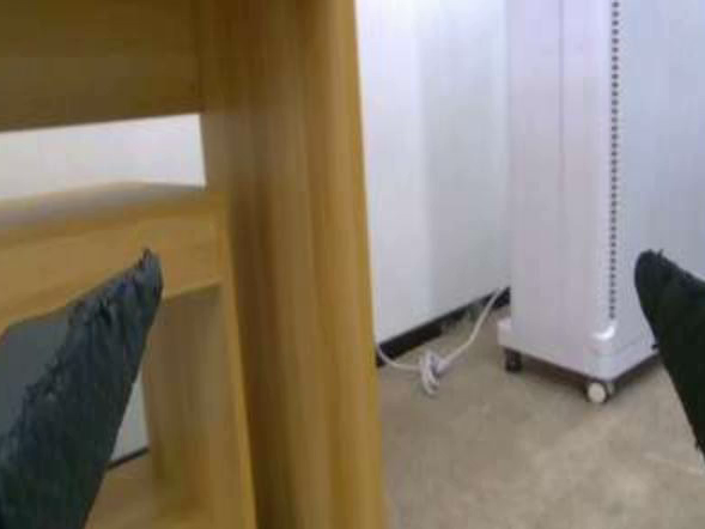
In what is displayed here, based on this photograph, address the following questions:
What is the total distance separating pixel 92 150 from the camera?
1131 millimetres

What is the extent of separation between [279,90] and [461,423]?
79.9 cm

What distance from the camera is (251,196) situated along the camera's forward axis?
84.6 centimetres

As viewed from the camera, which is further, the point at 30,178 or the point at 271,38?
the point at 30,178

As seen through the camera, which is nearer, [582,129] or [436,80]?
[582,129]

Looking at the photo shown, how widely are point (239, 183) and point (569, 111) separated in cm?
74.4

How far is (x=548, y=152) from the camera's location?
1294mm

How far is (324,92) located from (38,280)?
1.153 feet

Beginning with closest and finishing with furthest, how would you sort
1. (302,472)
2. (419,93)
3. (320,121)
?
(320,121) → (302,472) → (419,93)

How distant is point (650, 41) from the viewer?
47.19 inches

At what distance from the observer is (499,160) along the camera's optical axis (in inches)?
76.10

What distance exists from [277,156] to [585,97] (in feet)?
2.397

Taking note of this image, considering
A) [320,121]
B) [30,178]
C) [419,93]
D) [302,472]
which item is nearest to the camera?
[320,121]

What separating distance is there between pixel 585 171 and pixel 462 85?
640mm

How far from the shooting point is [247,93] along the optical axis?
0.810m

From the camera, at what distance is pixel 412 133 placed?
1.677 metres

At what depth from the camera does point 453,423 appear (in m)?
1.323

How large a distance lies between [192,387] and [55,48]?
400 mm

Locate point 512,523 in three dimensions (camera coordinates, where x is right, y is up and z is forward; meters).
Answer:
(0.277, -0.336, 0.992)

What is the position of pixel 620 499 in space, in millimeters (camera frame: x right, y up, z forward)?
(473, -311, 1009)

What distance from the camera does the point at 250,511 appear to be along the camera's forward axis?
2.683ft

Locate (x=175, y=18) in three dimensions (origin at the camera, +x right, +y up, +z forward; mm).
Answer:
(-264, 275, 869)
